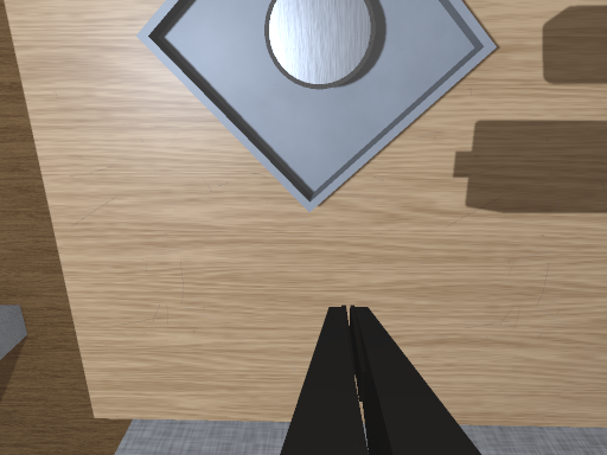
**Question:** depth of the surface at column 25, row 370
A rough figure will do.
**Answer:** 163 cm.

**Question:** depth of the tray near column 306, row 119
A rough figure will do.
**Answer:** 40 cm.

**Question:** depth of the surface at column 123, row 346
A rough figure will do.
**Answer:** 49 cm.

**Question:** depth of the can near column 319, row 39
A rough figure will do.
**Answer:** 34 cm.

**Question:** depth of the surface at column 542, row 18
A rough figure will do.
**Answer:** 37 cm.

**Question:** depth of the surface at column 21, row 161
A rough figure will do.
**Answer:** 136 cm.

